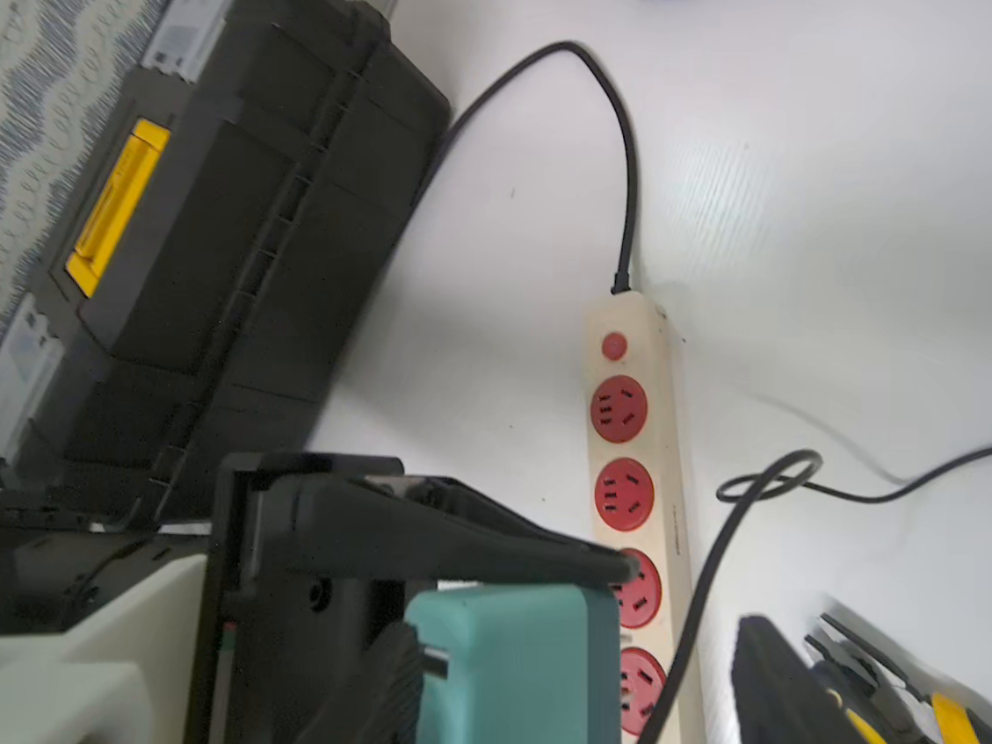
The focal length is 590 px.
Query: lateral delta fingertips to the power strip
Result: 33 mm right
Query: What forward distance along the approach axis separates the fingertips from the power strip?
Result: around 190 mm
